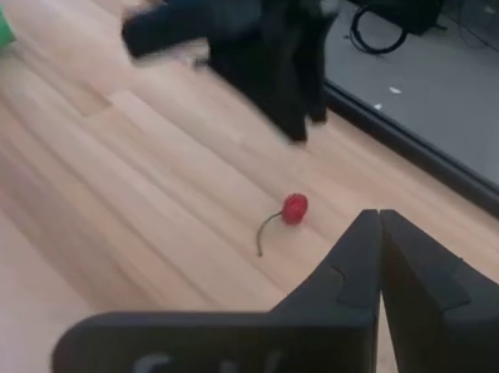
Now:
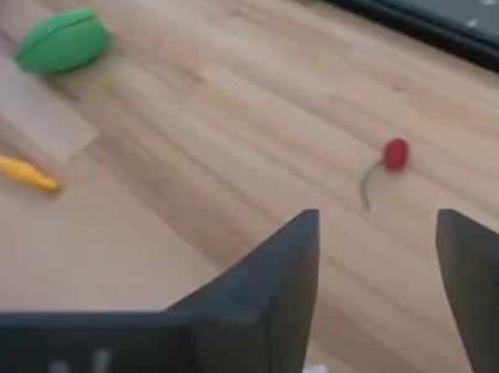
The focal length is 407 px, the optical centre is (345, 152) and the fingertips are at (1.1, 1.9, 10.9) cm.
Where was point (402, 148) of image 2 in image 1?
[303, 204]
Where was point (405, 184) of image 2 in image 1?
[297, 236]
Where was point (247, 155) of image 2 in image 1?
[143, 186]
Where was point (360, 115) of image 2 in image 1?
[266, 167]
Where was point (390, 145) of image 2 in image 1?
[290, 199]
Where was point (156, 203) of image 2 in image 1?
[24, 221]
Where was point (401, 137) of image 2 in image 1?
[301, 192]
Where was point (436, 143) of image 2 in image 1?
[332, 202]
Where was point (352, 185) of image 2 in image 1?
[249, 232]
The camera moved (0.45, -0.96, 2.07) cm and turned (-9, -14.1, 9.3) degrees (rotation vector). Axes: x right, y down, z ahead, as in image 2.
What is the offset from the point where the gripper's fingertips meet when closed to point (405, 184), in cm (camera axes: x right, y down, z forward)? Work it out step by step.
In image 1: (297, 236)
Lens distortion: small
Corrected for the turn = (297, 236) rotated by (9, 14.1, -9.3) degrees = (406, 170)
Shift in y = 170 − 184 = -14 px
Pixels from centre = 170 − 152 = 18 px
Depth = (focal length × move down − pixels from centre × move ahead) ÷ shift = (407 × (-0.96) − 18 × 2.07) ÷ (-14) = (-390.72 − 37.26) ÷ (-14) = -427.98 ÷ (-14) = 30.6 cm
Right of the camera = (x − centre x) × depth ÷ focal length = (405 − 345) × 30.6 ÷ 407 = 4.5 cm
Down from the camera = (y − centre y) × depth ÷ focal length = (184 − 152) × 30.6 ÷ 407 = 2.4 cm
Offset = (right, down, depth) − fingertips = (4.5, 2.4, 30.6) − (1.1, 1.9, 10.9) = (3.4, 0.5, 19.7) cm
Between the fingers? no
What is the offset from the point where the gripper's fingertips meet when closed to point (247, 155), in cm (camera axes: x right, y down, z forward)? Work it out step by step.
In image 1: (143, 186)
Lens distortion: small, but the shift is too small to rely on once the turn is undone
Depth by eye ≈ 33.4 cm
Right of the camera = (x − centre x) × depth ÷ focal length = (247 − 345) × 33.4 ÷ 407 = -8.0 cm
Down from the camera = (y − centre y) × depth ÷ focal length = (155 − 152) × 33.4 ÷ 407 = 0.2 cm
Offset = (right, down, depth) − fingertips = (-8.0, 0.2, 33.4) − (1.1, 1.9, 10.9) = (-9.1, -1.7, 22.5) cm
Between the fingers? no
